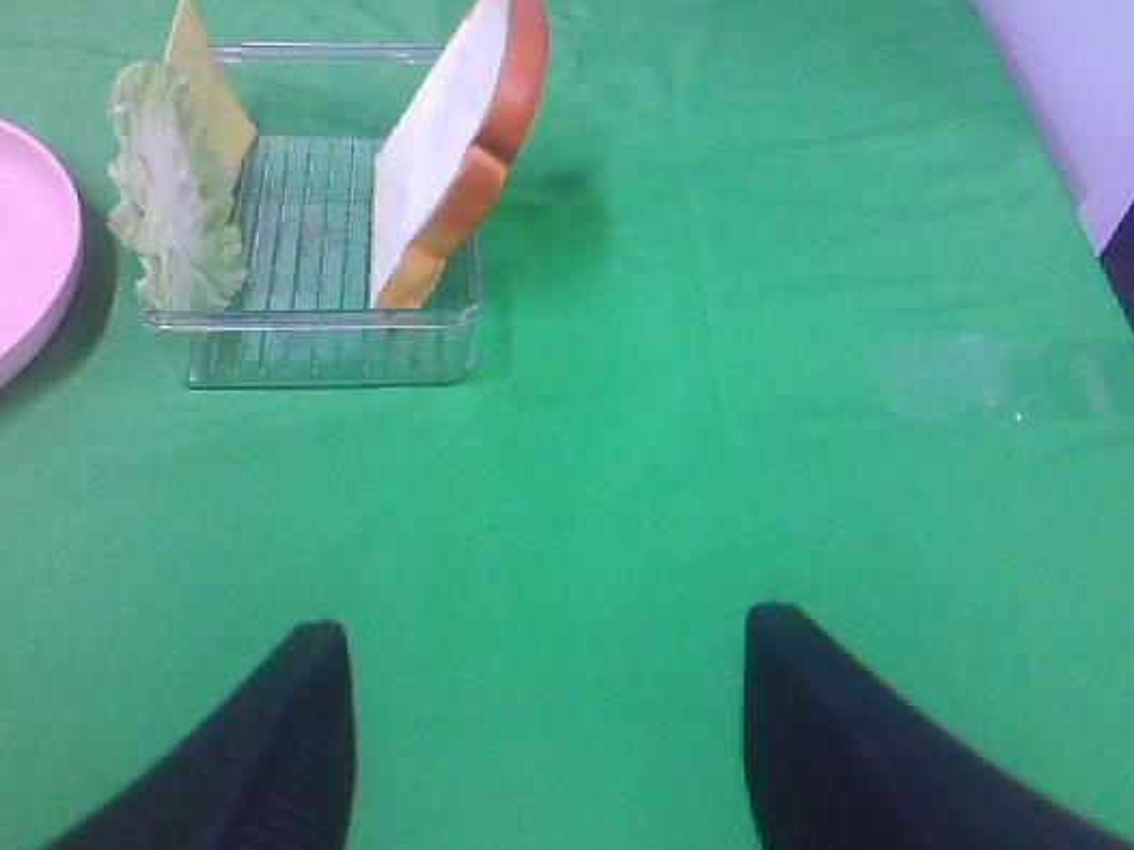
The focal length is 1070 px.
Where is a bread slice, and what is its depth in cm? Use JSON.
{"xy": [445, 156], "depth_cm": 43.9}
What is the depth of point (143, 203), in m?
0.424
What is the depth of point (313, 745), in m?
0.098
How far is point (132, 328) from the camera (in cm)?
47.2
